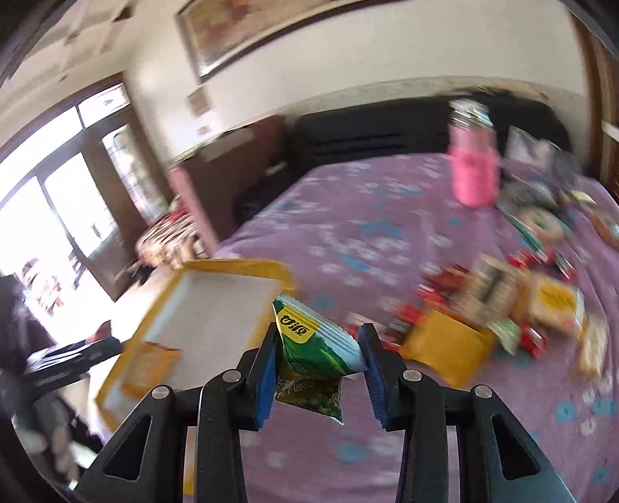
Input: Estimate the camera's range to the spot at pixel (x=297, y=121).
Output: Around 158.0 centimeters.
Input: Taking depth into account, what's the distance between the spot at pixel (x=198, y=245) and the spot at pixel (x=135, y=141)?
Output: Around 224.2 centimeters.
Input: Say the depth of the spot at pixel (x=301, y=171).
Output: Around 168.2 centimeters.
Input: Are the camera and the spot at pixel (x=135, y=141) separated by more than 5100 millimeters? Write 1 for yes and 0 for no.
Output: 0
